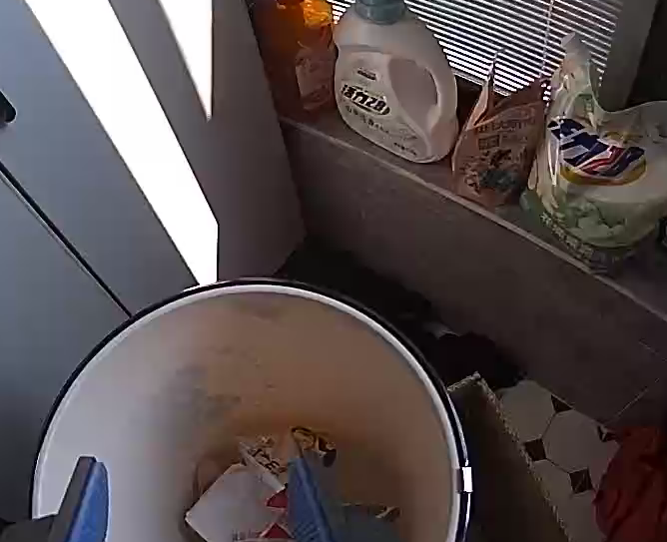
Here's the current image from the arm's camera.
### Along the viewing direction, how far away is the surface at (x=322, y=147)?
829 millimetres

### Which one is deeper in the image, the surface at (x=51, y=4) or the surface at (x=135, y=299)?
the surface at (x=135, y=299)

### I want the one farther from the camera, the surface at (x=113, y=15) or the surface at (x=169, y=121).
the surface at (x=169, y=121)

